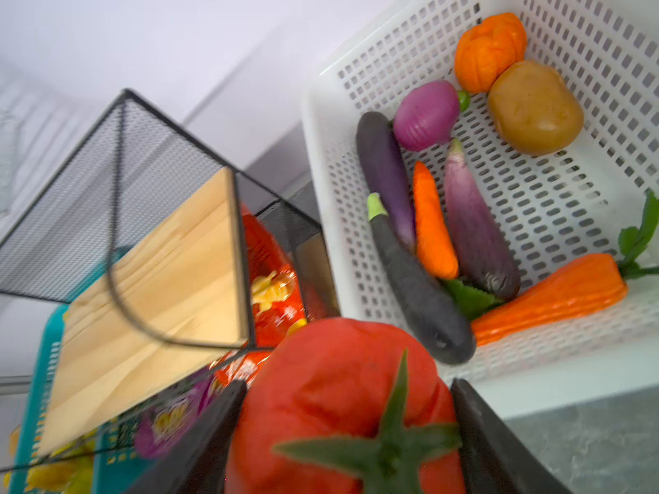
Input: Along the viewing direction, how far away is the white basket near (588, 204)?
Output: About 22.5 cm
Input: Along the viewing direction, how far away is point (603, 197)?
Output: About 22.1 cm
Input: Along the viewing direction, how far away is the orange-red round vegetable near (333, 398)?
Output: About 7.4 cm
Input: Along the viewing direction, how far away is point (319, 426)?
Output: About 7.2 cm
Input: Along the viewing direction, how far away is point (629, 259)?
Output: About 17.9 cm
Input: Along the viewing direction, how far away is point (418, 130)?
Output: About 28.2 cm
